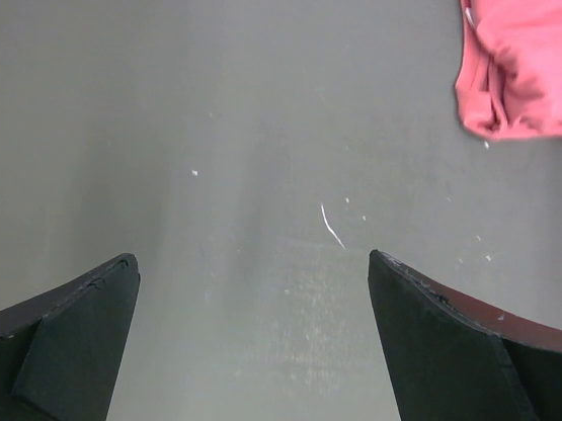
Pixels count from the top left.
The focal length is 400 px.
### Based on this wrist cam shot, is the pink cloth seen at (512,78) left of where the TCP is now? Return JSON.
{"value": false}

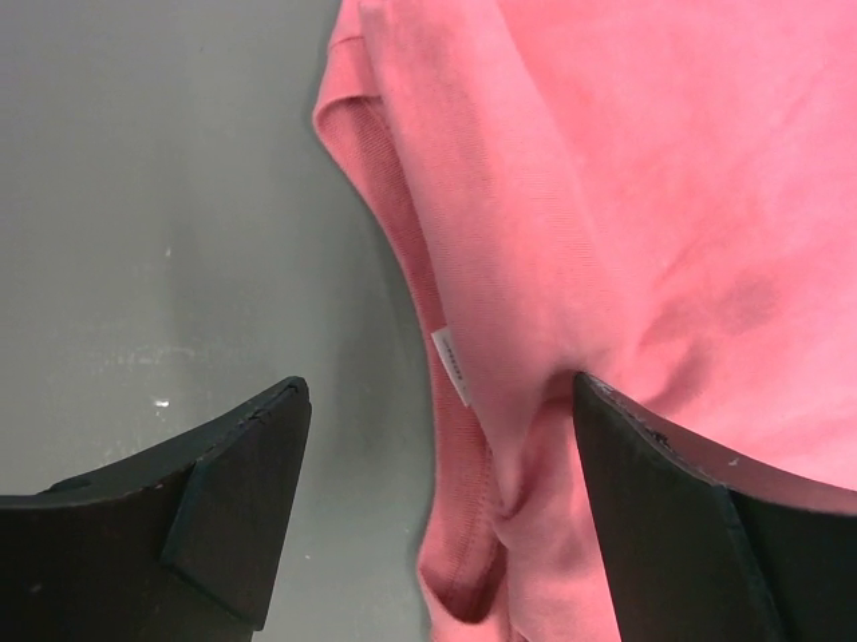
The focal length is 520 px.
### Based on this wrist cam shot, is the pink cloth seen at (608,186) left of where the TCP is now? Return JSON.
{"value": false}

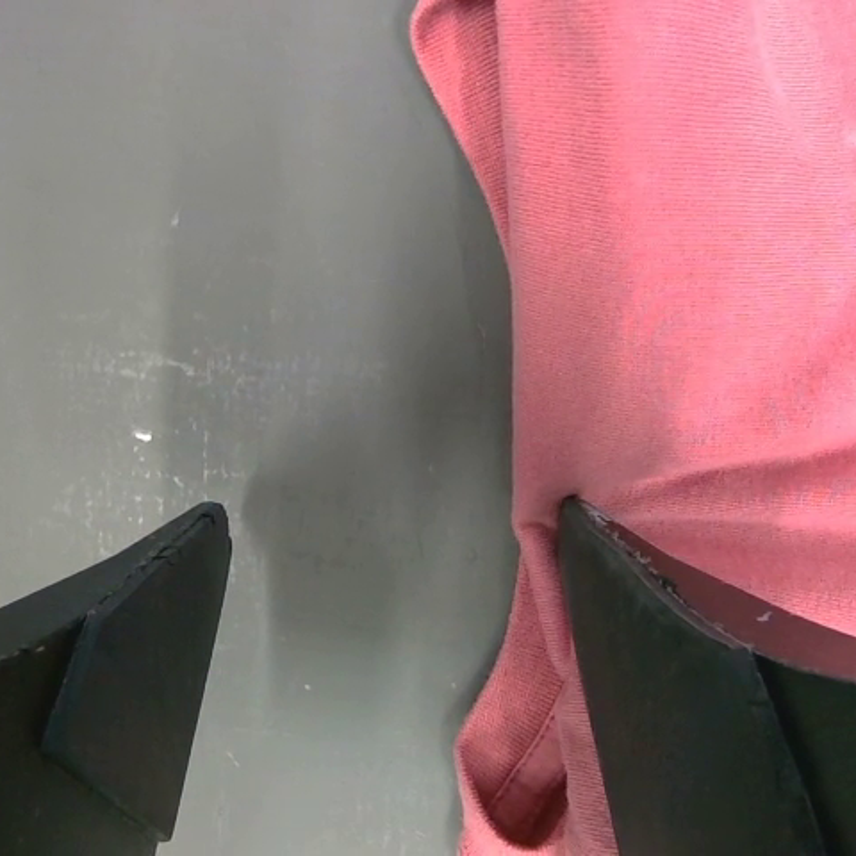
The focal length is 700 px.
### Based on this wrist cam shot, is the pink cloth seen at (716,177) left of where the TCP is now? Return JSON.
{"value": false}

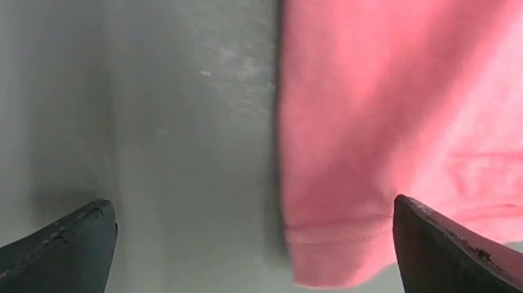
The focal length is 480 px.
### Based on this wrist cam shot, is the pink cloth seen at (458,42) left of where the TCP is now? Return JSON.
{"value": false}

